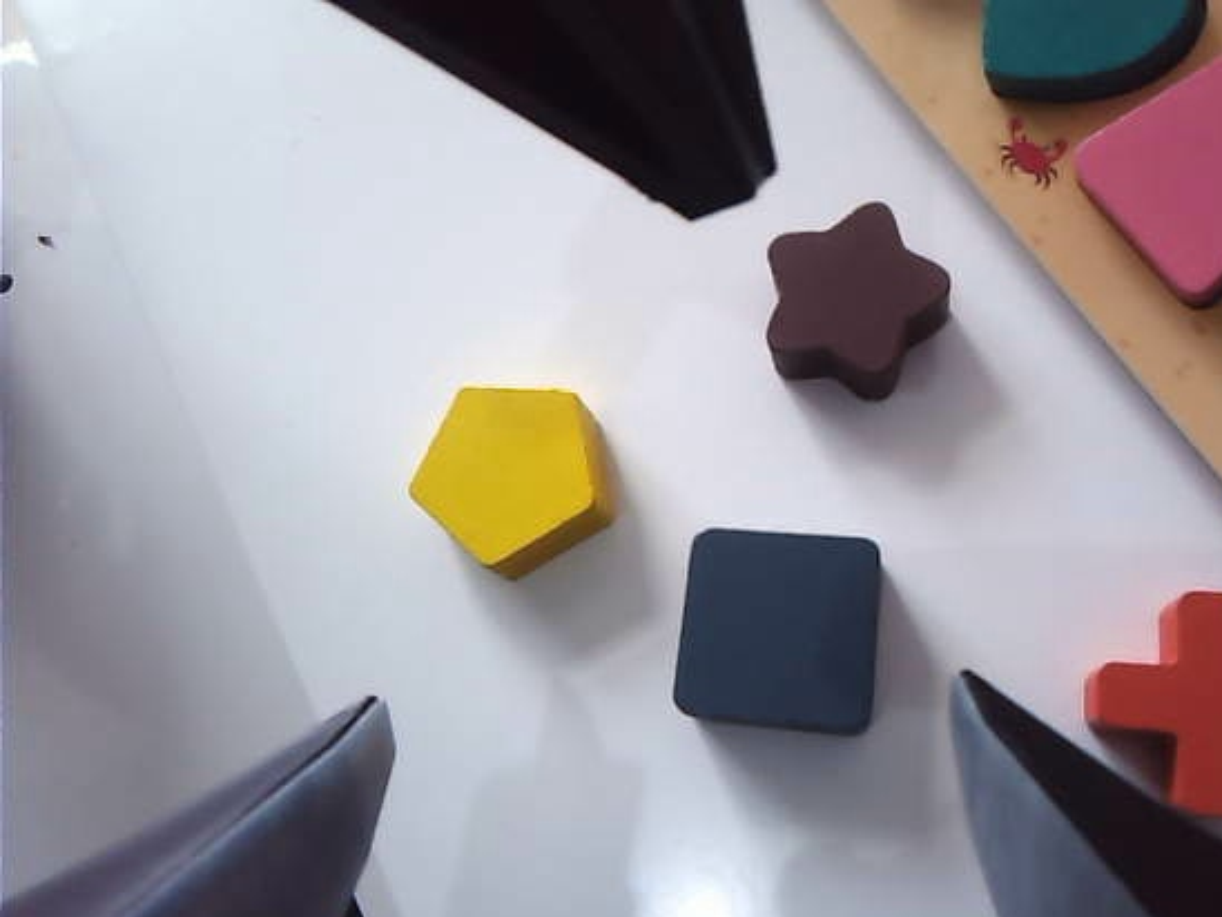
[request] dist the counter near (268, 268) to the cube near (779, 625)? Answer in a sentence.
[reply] In the real scene, the counter near (268, 268) and the cube near (779, 625) are separated by 14.0 cm, point to point.
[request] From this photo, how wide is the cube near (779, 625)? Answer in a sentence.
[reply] The physical width of the cube near (779, 625) comes out to 3.3 cm.
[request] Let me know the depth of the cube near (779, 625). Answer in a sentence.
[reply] From the lens, the cube near (779, 625) is about 16.9 cm away.
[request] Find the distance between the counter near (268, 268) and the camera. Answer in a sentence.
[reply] From where the picture was taken, the counter near (268, 268) is about 22.0 cm away.
